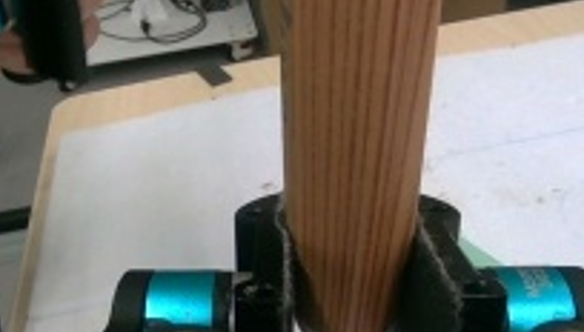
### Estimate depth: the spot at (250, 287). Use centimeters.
7.7 centimetres

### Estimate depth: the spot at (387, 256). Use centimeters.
8.5 centimetres

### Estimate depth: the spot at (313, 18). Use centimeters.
7.5 centimetres

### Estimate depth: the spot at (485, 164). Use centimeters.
39.5 centimetres

